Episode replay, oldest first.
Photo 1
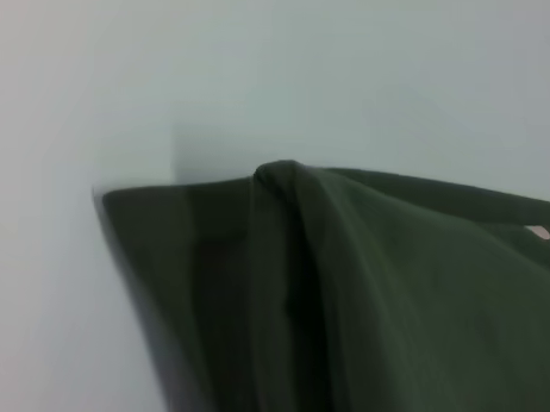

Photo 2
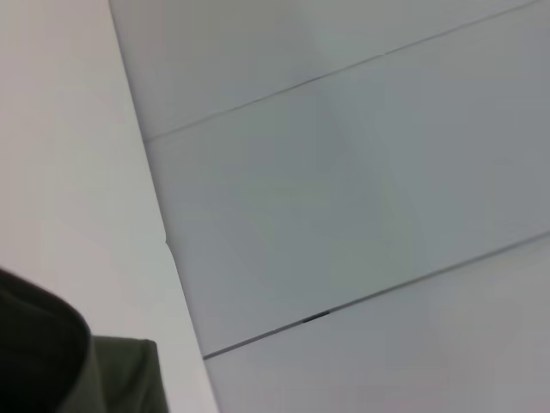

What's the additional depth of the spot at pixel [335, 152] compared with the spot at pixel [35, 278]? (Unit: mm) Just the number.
446
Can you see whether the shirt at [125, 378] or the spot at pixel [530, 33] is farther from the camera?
spot at pixel [530, 33]
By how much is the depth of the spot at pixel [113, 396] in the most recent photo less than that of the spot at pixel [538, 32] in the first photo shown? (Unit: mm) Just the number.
122
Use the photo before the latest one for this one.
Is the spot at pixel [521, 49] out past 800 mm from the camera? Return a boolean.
false
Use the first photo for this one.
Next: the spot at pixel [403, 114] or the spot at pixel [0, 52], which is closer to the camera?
spot at pixel [0, 52]
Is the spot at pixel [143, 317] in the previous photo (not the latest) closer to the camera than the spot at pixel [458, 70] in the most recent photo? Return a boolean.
true
